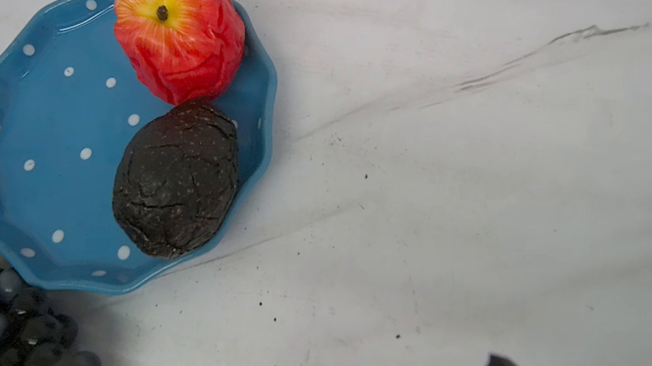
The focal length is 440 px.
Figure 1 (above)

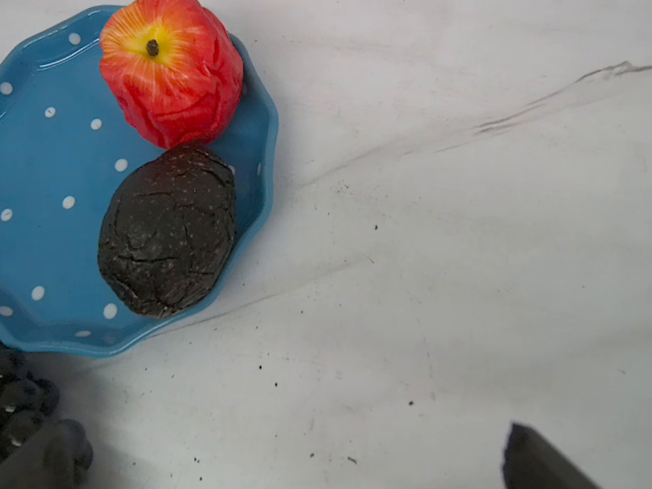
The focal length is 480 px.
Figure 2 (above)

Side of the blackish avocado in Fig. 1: left.
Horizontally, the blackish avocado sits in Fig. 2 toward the left.
